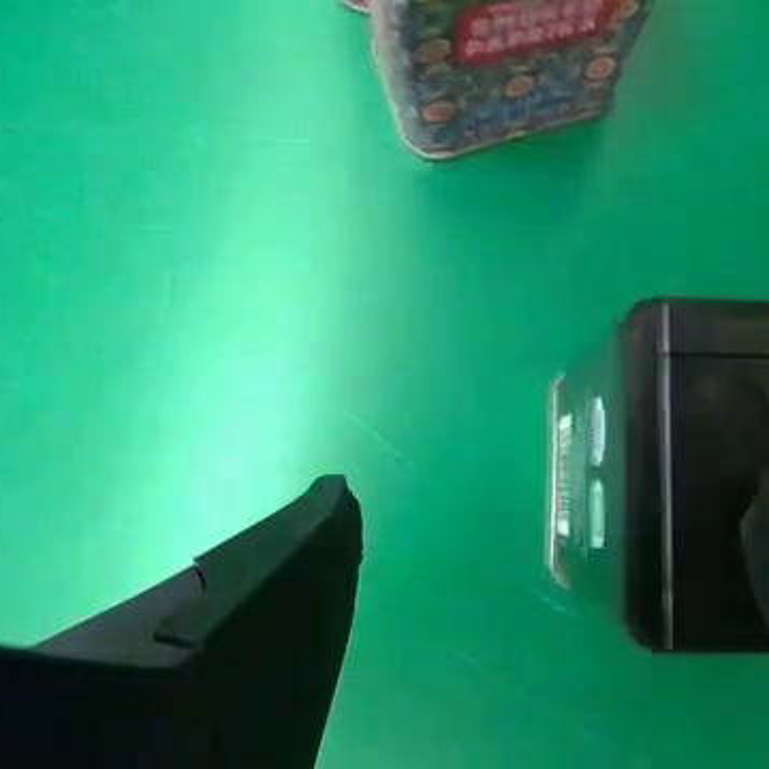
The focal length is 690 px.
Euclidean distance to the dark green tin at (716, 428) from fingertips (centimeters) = 3.0
